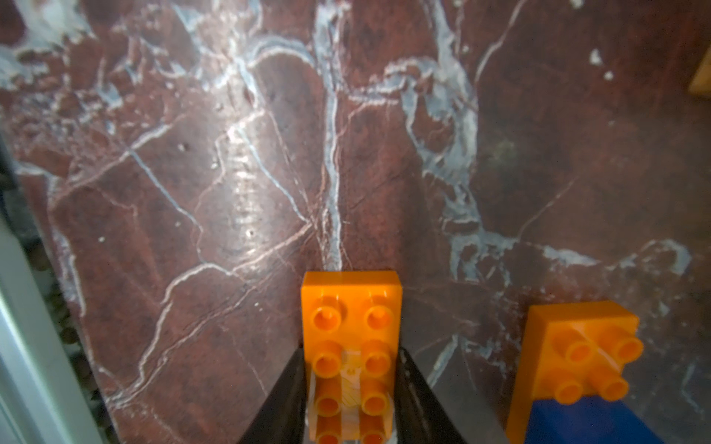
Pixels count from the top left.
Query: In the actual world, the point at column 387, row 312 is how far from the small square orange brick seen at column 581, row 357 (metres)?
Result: 0.069 m
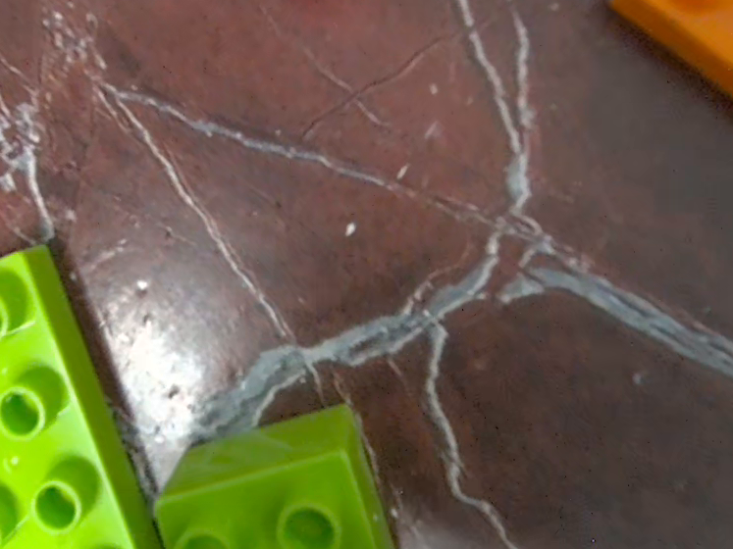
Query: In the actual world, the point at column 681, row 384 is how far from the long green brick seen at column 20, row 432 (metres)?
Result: 0.109 m
